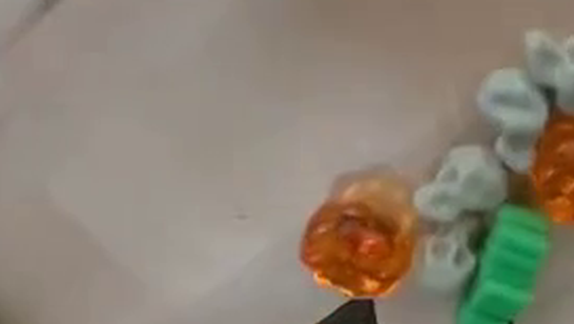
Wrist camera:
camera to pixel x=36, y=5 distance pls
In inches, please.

5.9 in

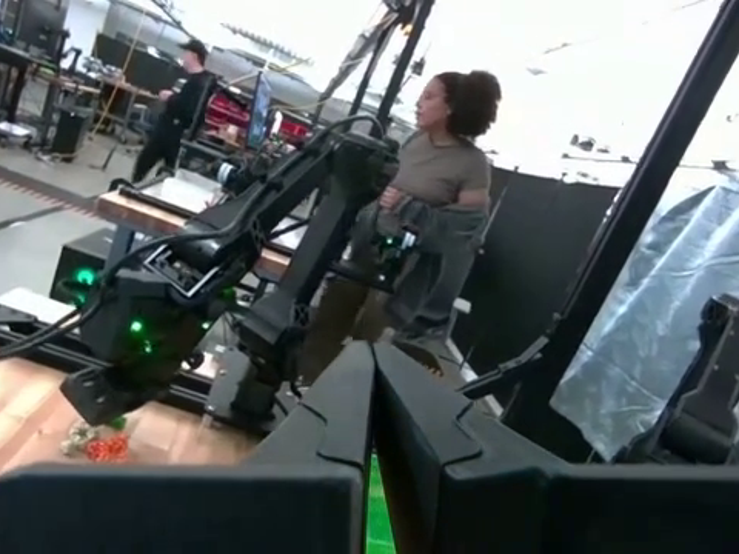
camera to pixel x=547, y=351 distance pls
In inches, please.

27.3 in

